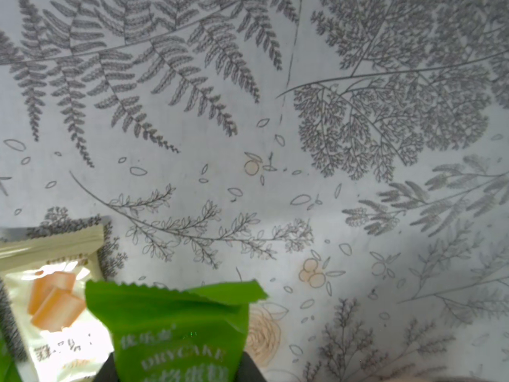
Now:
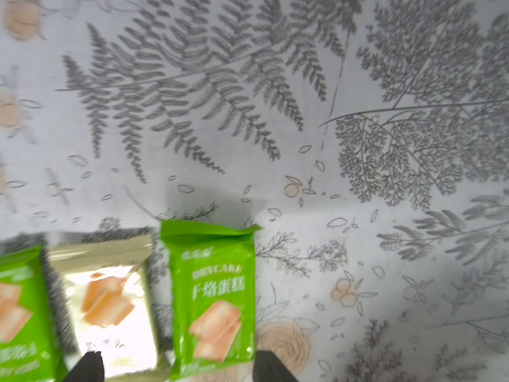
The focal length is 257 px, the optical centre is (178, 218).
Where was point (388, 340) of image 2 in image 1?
[358, 318]
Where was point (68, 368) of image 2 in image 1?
[23, 377]
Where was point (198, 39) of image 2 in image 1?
[140, 4]
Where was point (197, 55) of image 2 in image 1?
[140, 22]
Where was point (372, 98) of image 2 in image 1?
[330, 65]
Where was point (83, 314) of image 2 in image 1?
[31, 316]
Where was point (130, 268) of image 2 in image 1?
[78, 262]
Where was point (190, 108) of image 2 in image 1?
[137, 82]
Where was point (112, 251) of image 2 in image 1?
[60, 245]
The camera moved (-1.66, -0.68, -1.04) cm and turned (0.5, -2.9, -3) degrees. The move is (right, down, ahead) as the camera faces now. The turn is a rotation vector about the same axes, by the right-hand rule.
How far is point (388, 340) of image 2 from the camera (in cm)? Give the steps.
In image 1: (358, 318)
Lens distortion: small, but non-square pixels can throw off triangulation
Estimated depth ~ 15.6 cm
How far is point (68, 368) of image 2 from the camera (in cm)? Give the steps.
In image 1: (23, 377)
Lens distortion: small, but non-square pixels can throw off triangulation
Estimated depth ~ 15.7 cm
